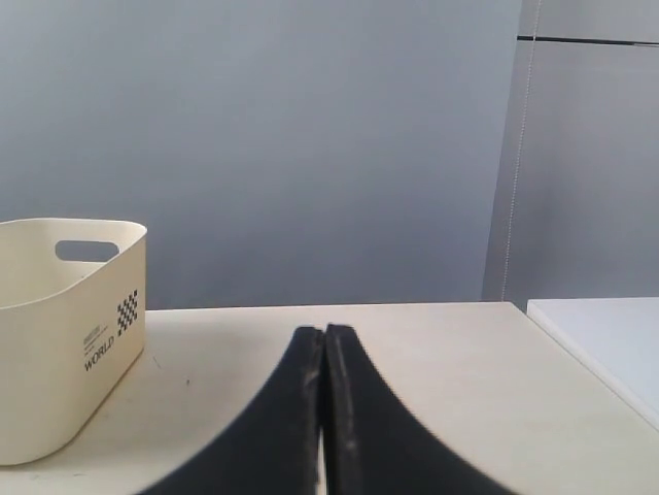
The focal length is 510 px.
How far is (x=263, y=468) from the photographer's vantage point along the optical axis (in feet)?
0.209

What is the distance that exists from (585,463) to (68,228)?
58.4 centimetres

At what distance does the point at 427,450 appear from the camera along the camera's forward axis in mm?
70

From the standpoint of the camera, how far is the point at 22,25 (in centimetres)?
85.3

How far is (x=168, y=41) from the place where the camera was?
87.6cm

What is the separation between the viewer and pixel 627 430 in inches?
18.48

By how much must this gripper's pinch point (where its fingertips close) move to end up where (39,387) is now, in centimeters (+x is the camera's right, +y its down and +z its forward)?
(-22.4, 9.4, 27.9)

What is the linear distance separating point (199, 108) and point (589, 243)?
0.845 meters

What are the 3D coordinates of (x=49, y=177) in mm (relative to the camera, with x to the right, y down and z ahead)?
(-505, -87, 931)

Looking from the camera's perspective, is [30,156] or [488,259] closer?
[30,156]

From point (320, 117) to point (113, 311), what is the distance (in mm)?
556

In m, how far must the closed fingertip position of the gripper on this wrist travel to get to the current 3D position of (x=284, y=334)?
0.515

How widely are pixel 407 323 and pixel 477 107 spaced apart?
1.606 feet

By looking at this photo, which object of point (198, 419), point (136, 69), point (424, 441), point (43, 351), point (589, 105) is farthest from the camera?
point (589, 105)

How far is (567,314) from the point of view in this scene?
67.3cm

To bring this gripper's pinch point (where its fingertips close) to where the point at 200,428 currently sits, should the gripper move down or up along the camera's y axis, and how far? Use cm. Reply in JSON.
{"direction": "down", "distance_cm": 15.0}

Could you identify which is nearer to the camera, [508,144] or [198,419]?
[198,419]

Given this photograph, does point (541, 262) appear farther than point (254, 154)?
Yes

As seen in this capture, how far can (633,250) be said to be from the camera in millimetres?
1098

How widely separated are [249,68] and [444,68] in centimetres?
35.1

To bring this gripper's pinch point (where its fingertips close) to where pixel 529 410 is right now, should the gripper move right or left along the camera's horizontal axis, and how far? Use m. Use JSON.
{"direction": "right", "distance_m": 0.195}

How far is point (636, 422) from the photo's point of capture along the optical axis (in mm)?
481

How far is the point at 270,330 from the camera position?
633 millimetres

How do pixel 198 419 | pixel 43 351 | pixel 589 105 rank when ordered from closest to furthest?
pixel 43 351 → pixel 198 419 → pixel 589 105

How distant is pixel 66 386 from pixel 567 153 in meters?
0.966

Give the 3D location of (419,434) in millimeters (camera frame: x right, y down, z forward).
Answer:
(13, 30, 74)

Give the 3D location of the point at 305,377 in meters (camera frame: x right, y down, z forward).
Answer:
(-0.004, 0.027, 0.091)
